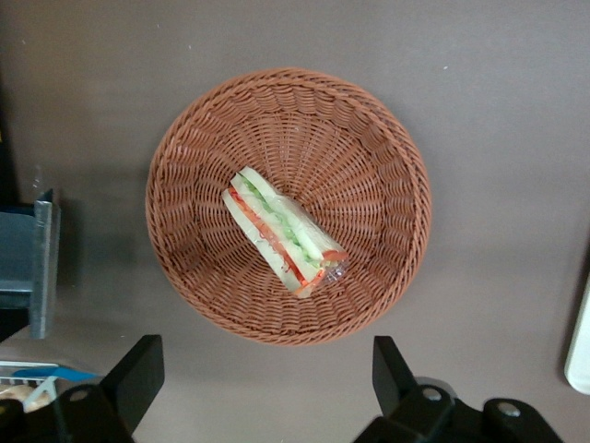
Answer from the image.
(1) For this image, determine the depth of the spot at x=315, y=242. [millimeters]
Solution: The spot at x=315, y=242 sits about 316mm away.
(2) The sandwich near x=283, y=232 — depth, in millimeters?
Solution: Its depth is about 324mm.
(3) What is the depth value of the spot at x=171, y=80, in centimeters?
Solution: 38.6cm, roughly.
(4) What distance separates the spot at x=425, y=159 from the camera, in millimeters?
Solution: Looks like 392mm.
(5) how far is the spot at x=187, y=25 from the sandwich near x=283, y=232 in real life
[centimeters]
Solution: Around 24.1cm, point to point.
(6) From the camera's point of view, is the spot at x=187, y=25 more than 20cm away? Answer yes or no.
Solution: yes
